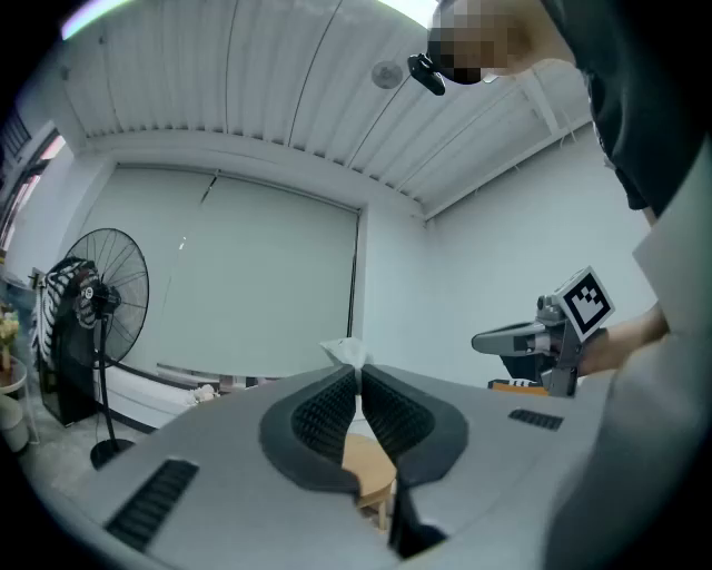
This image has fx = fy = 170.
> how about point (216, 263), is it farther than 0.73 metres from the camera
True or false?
true
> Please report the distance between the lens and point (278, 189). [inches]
60.6 inches
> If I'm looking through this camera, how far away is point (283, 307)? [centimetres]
137.7 centimetres
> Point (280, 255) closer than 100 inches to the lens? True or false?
true
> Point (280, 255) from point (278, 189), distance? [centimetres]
74.4 centimetres
